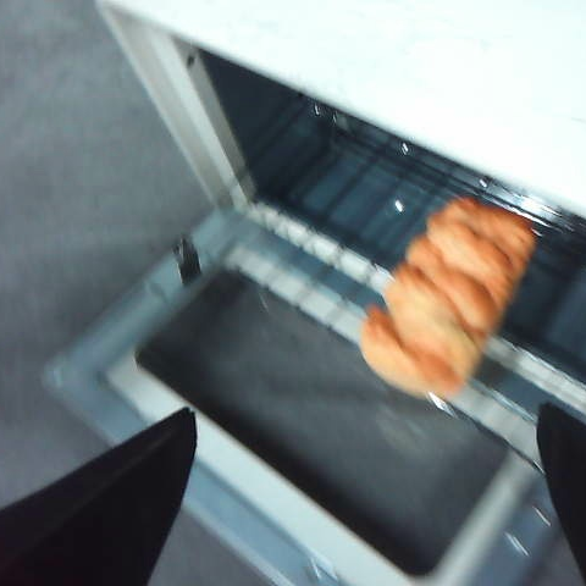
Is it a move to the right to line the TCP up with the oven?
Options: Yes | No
No
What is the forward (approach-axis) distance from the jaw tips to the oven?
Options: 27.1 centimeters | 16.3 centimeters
16.3 centimeters
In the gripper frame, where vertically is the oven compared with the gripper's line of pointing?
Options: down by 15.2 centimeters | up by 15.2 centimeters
down by 15.2 centimeters
